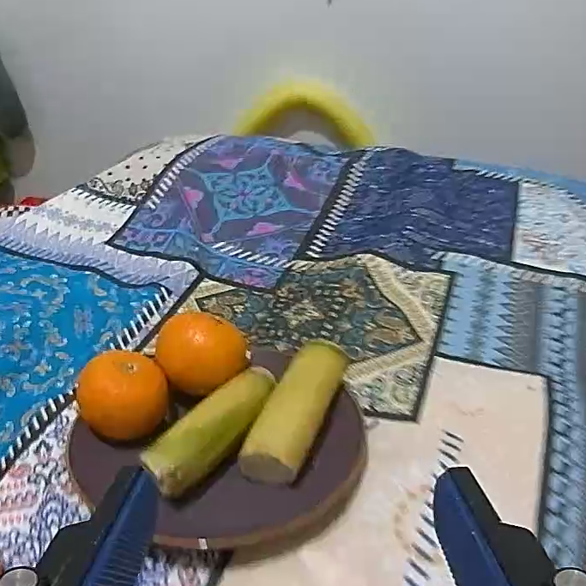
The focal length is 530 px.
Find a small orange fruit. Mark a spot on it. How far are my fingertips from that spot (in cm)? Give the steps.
Where the fingertips would meet: at (295, 494), depth ≈ 12.9 cm
Small orange fruit: at (123, 389), depth ≈ 32.9 cm
Ahead = object depth - fingertip depth = 32.9 - 12.9 = 20.0 cm
Right of the fingertips ≈ -10.8 cm
Down from the fingertips ≈ -1.0 cm
Total distance = √(ahead² + right² + down²) = √(20.0² + (-10.8)² + (-1.0)²) = 22.8 cm
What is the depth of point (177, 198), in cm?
57.6
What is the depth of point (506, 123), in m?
1.193
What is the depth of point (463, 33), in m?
1.071
